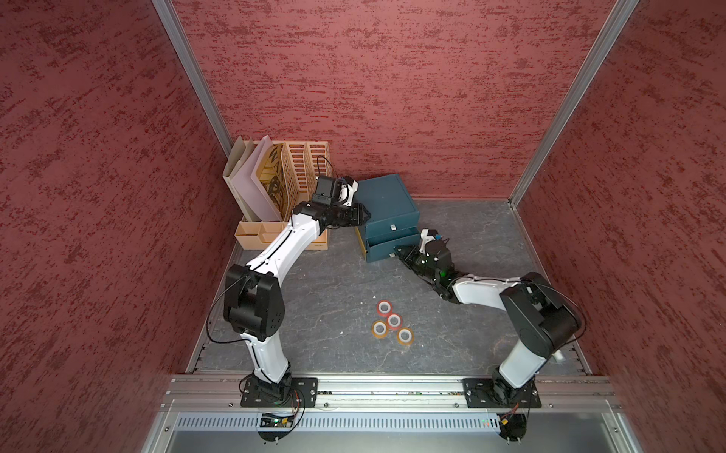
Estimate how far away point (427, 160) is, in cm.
111.7
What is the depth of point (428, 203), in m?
1.230
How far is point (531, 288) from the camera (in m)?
0.544
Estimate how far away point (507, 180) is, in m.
1.195
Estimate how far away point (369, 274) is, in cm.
99.5
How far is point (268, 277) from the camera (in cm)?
48.1
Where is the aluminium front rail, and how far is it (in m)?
(355, 395), 0.767 m
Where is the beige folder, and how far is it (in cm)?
(241, 151), 97.9 cm
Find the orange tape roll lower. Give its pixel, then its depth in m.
(405, 336), 0.859 m
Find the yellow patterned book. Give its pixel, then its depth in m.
(274, 173), 1.029 m
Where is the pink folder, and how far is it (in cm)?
(243, 179), 91.2 cm
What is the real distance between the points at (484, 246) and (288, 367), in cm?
80.9
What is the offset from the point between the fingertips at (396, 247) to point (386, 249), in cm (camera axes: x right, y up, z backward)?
-3.6, -0.3, 2.1
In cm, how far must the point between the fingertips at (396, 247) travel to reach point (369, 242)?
9.3
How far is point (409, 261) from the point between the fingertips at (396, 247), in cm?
10.6
